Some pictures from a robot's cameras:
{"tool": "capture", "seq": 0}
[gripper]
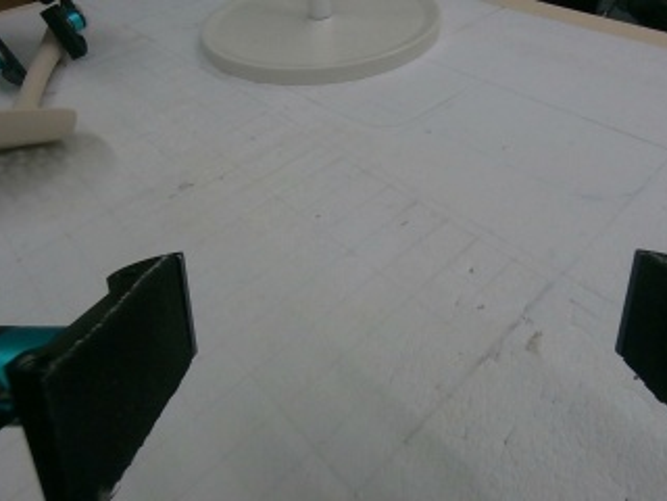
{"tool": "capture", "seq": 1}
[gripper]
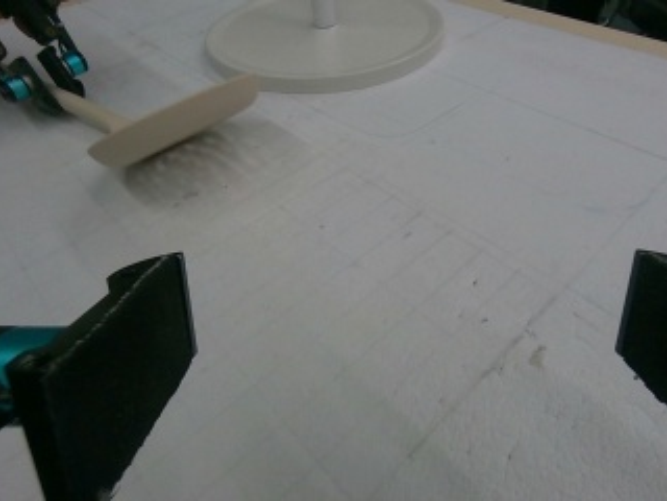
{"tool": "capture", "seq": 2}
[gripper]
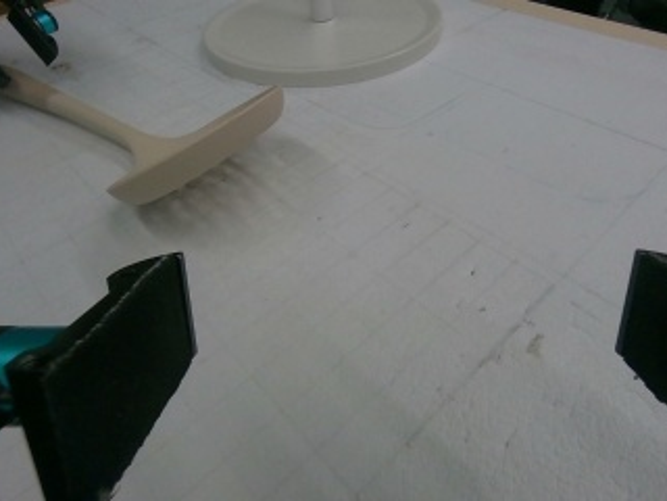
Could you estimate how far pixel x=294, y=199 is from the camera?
About 246mm.
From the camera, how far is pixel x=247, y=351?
About 183mm.
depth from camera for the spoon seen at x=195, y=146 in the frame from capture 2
About 226mm.
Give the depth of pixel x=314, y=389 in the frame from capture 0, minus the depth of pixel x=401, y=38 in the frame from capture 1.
-198mm.
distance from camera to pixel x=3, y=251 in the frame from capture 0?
About 237mm.
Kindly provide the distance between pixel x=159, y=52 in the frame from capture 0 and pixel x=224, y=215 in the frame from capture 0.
About 237mm.
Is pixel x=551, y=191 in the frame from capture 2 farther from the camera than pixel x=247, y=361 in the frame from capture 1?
Yes.
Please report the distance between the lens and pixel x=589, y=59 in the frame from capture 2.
About 328mm.
